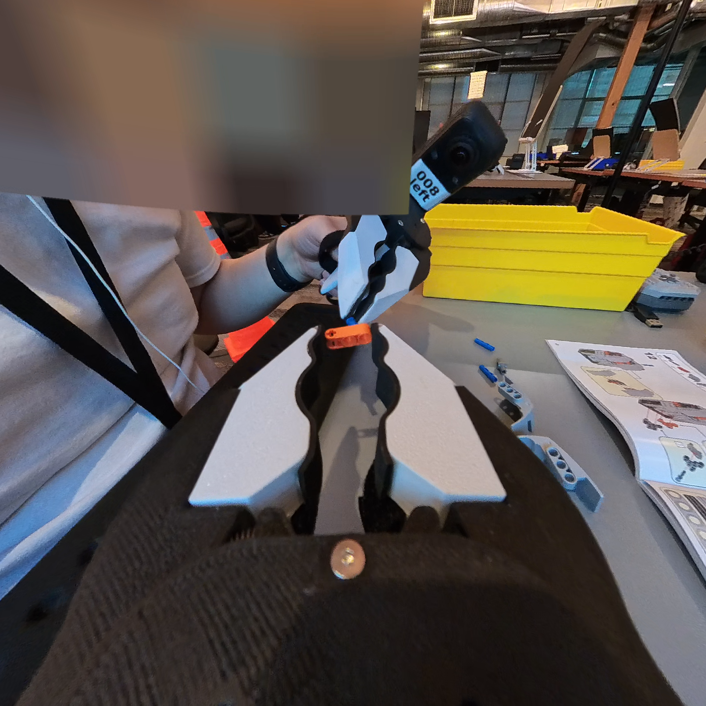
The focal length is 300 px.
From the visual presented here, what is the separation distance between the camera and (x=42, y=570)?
13.6 centimetres

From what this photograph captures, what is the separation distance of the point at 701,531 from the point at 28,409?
0.37 metres

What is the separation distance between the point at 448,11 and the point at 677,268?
16.977 ft

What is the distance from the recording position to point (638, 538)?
16.5 cm

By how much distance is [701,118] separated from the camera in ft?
15.60

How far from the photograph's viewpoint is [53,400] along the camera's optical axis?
17.6 centimetres

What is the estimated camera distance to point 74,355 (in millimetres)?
171

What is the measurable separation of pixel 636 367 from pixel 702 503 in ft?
0.53

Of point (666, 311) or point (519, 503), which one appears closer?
point (519, 503)

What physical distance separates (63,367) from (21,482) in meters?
0.07

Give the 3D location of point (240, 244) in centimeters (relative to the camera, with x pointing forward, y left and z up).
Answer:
(266.3, 101.0, 97.7)

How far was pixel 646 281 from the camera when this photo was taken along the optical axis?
0.40 metres

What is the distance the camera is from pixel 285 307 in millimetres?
1840

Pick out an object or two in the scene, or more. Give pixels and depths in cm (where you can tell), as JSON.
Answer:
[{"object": "blue pin", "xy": [350, 321]}, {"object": "yellow bin", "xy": [535, 260], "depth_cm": 37.8}, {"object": "open instruction booklet", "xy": [649, 405], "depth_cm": 23.4}]

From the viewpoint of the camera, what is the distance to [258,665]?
0.04 m

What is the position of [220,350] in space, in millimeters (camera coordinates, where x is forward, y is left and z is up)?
(1587, 710, 11)

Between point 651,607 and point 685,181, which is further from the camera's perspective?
point 685,181

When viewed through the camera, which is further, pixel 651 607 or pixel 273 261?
pixel 273 261
